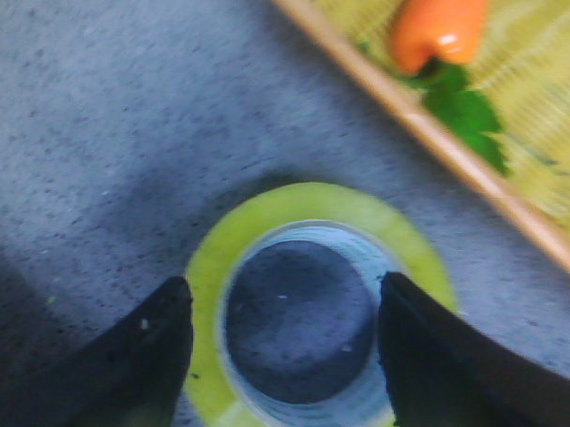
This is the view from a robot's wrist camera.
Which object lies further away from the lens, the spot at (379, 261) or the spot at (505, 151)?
the spot at (505, 151)
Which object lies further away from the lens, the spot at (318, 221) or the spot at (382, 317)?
the spot at (318, 221)
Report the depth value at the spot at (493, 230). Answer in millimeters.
239 millimetres
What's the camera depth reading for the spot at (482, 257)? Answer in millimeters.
236 millimetres
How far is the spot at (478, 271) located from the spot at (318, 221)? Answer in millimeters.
104 millimetres
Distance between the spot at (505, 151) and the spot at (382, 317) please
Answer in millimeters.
164 millimetres
